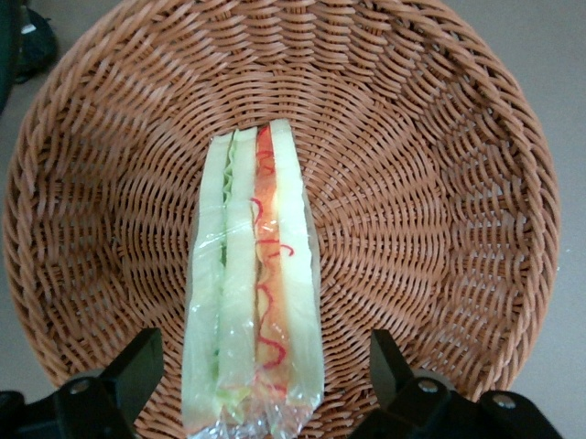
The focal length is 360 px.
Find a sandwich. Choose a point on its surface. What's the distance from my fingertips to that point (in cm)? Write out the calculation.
Where the fingertips would meet: pixel (269, 338), depth: about 16.3 cm
Sandwich: pixel (252, 293), depth: about 13.7 cm
Forward = object depth - fingertip depth = 13.7 - 16.3 = -2.6 cm
Right of the fingertips: about -0.5 cm
Down from the fingertips: about -2.6 cm
Distance = sqrt(forward^2 + right^2 + down^2) = sqrt((-2.6)^2 + (-0.5)^2 + (-2.6)^2) = 3.7 cm
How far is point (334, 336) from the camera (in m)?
0.232
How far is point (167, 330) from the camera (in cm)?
23.4
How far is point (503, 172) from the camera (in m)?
0.190
